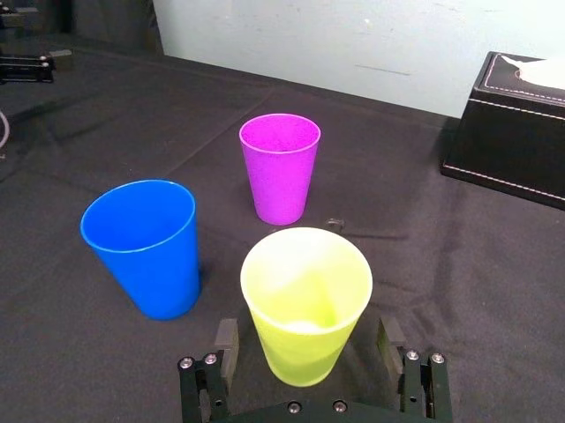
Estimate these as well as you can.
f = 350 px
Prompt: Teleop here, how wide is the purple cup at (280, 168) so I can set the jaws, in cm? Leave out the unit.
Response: 5.3

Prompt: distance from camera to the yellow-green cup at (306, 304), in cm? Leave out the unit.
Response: 22.5

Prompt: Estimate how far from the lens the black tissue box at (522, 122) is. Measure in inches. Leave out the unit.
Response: 12.0

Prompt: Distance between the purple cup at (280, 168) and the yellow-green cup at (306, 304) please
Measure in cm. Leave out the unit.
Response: 10.1

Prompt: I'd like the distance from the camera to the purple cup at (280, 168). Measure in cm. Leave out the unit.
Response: 25.9

